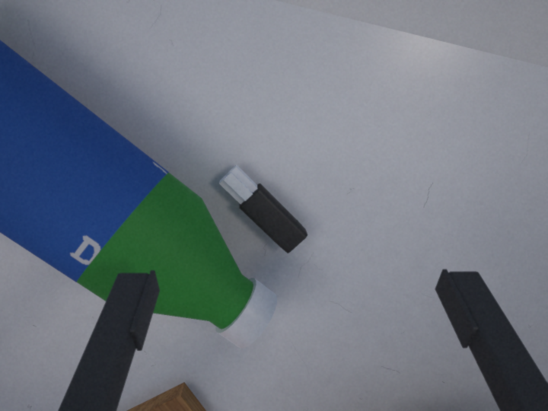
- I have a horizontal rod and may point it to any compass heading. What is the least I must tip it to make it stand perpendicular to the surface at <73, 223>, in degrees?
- 85 deg
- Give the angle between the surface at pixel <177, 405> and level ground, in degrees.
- 0 deg
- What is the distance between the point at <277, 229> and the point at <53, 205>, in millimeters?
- 97mm
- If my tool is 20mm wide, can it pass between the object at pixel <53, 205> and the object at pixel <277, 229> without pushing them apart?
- nope
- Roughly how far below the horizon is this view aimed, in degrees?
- 73 deg
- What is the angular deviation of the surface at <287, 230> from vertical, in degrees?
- 90 deg
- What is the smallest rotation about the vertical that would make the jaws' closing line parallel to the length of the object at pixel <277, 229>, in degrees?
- 46 deg
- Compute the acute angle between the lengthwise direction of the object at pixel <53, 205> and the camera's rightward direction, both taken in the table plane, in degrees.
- 41 deg
